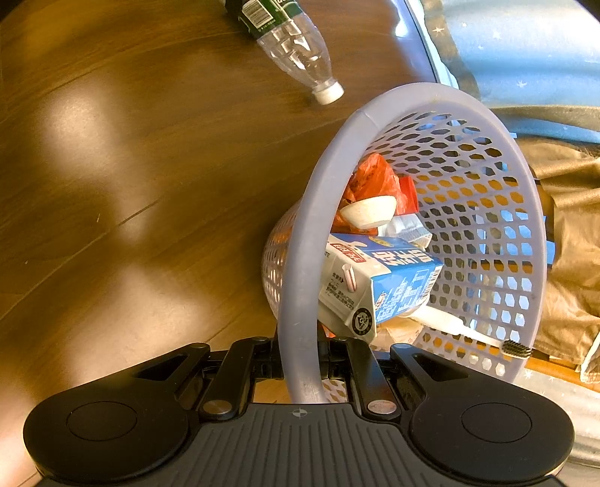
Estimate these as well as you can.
depth reading for the spot at (x=200, y=374): 8 centimeters.
further back: the spot at (x=226, y=232) or the spot at (x=43, y=227): The spot at (x=226, y=232).
the spot at (x=209, y=285) vs the spot at (x=114, y=115) closest: The spot at (x=114, y=115).
range the spot at (x=200, y=374) to the spot at (x=226, y=232): 18 centimeters.
the spot at (x=210, y=134) vs the spot at (x=55, y=258) farther: The spot at (x=210, y=134).
